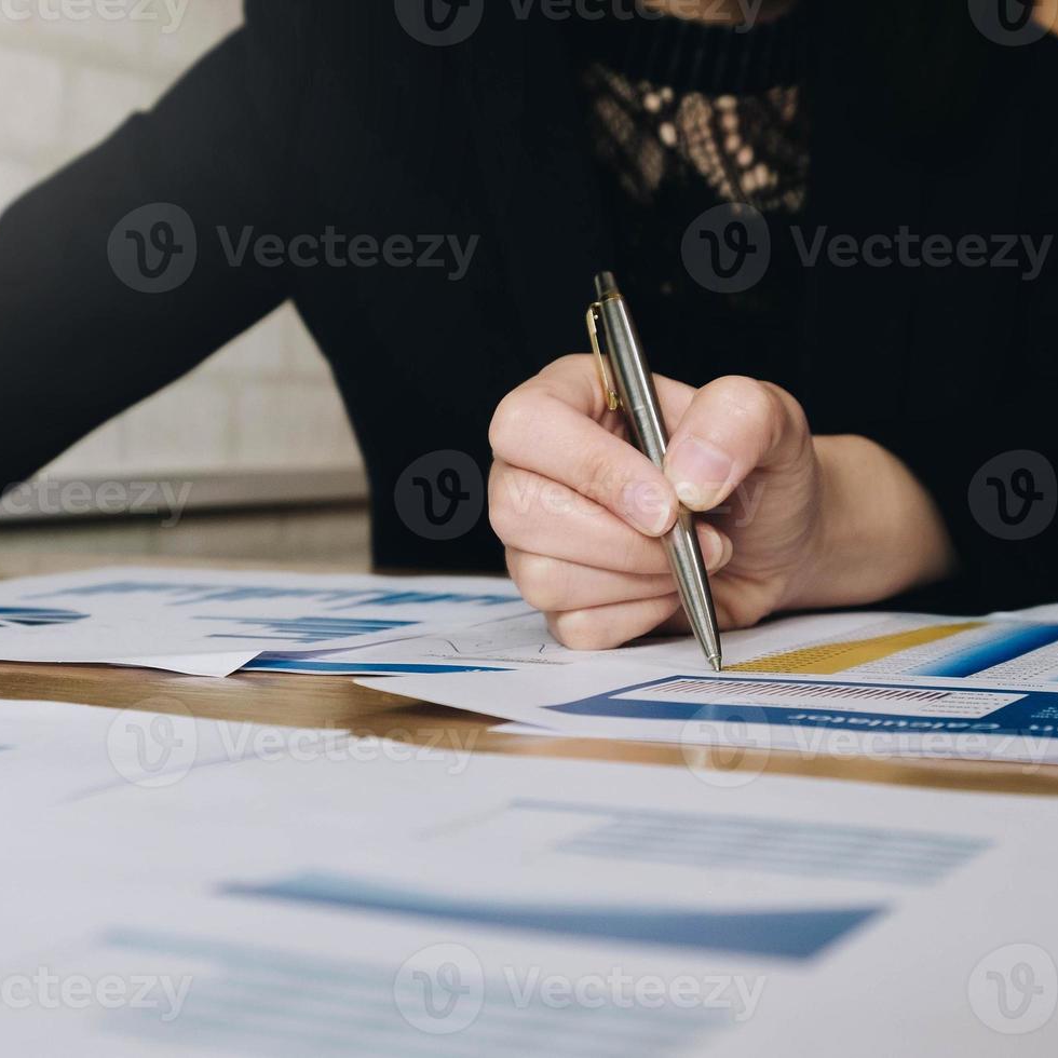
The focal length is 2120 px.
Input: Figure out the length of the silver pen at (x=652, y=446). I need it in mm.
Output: 130
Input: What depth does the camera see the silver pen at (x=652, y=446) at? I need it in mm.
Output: 665
